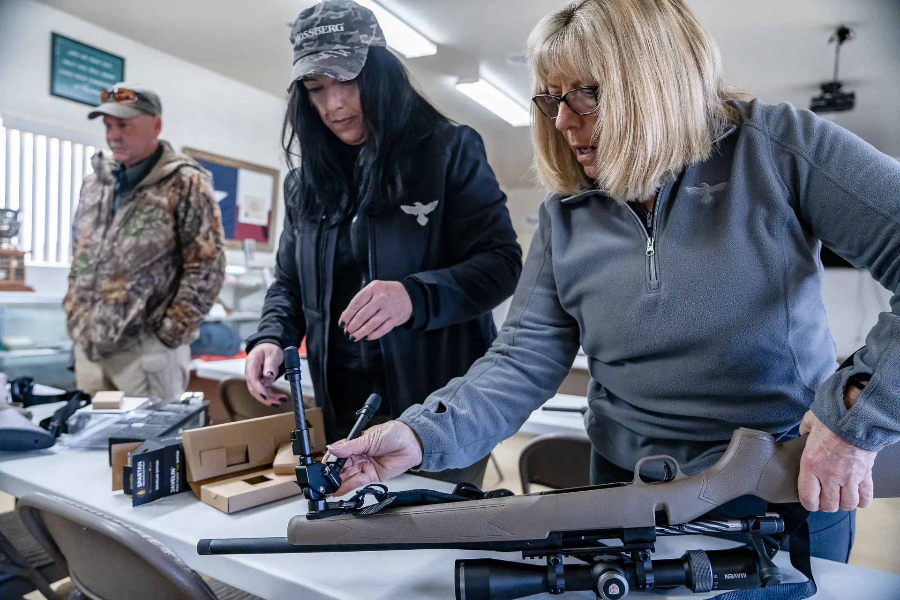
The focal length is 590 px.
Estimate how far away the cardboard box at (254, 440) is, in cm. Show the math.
Endpoints: (185, 457), (324, 429)
Physical span ≈ 27.2 cm
Span in the image = √((324 − 185)² + (457 − 429)²) = 142 px
Depth = focal length × physical span / span in the image = 590 × 27.2 / 142 = 113.0 cm
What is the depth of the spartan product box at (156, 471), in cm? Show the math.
Endpoints: (123, 475), (185, 466)
Physical span ≈ 11.2 cm
Span in the image = √((185 − 123)² + (475 − 466)²) = 63 px
Depth = focal length × physical span / span in the image = 590 × 11.2 / 63 = 104.9 cm
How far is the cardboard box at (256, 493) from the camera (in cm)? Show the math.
Endpoints: (200, 500), (295, 477)
Physical span ≈ 17.1 cm
Span in the image = √((295 − 200)² + (500 − 477)²) = 98 px
Depth = focal length × physical span / span in the image = 590 × 17.1 / 98 = 102.9 cm
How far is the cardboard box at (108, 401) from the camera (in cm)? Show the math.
Endpoints: (91, 399), (122, 399)
Physical span ≈ 7.9 cm
Span in the image = 122 − 91 = 31 px
Depth = focal length × physical span / span in the image = 590 × 7.9 / 31 = 150.4 cm
